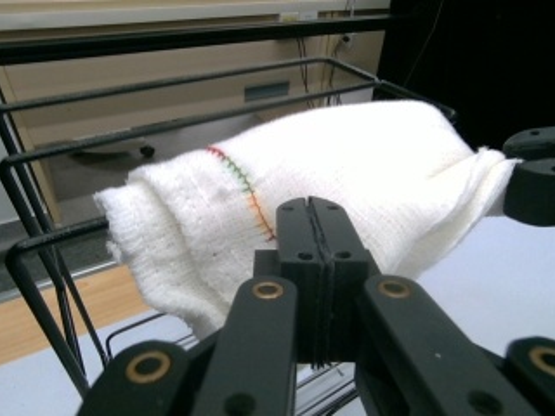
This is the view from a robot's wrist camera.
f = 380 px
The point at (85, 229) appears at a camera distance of 0.112 metres.
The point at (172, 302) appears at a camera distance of 0.088 metres.
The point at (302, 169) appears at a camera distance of 0.106 metres.
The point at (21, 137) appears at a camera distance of 1.158 metres.
